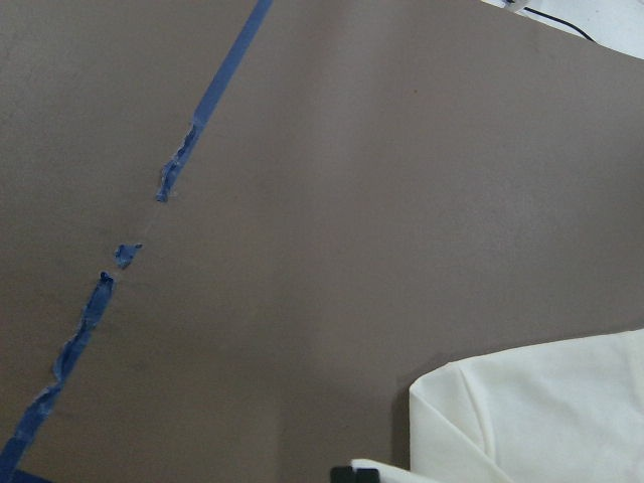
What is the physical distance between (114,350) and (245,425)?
0.071 metres

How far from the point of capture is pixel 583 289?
277 millimetres

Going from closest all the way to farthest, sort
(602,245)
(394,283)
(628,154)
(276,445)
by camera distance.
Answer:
(276,445) → (394,283) → (602,245) → (628,154)

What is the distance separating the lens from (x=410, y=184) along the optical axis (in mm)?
288

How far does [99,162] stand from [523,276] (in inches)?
9.90

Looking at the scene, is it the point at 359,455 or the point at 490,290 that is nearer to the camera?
the point at 359,455

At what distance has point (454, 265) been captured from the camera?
10.63 inches

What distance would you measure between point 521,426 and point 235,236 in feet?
0.584

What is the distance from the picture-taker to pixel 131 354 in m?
0.223

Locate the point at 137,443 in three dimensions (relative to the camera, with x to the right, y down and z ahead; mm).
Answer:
(-82, 89, 208)

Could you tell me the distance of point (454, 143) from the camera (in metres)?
0.307

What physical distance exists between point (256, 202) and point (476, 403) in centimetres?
15.8

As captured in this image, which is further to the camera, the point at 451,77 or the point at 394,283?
the point at 451,77

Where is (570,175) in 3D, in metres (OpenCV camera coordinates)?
(0.165, -0.046, 0.311)

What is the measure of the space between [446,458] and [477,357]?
54 mm

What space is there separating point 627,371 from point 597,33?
454 mm

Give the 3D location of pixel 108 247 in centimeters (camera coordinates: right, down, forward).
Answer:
(-11.1, 0.1, 24.2)

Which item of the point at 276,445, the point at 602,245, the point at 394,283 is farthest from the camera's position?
the point at 602,245

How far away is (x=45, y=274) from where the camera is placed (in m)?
0.231

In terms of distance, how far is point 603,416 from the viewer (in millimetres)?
246

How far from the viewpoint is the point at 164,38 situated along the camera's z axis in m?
0.305

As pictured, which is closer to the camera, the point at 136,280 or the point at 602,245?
the point at 136,280

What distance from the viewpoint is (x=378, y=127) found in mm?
303
